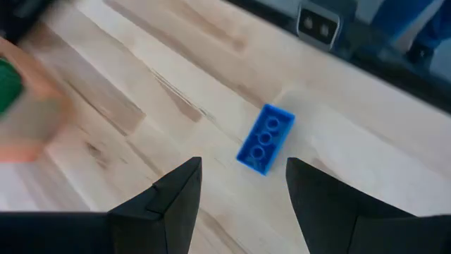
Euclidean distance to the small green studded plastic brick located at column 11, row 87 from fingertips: 0.382 m
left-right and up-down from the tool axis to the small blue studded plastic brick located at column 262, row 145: 0.024 m right; 0.036 m down
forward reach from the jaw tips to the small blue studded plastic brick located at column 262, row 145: 0.109 m
